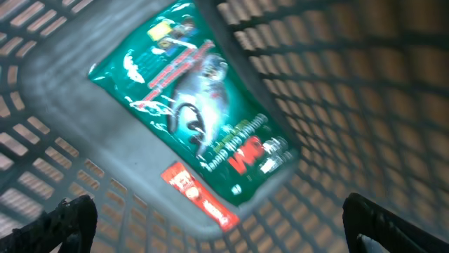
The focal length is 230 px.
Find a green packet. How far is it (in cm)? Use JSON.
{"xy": [167, 74], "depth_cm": 26.3}
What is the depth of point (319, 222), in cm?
31.0
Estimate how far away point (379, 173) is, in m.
0.26
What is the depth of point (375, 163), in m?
0.25
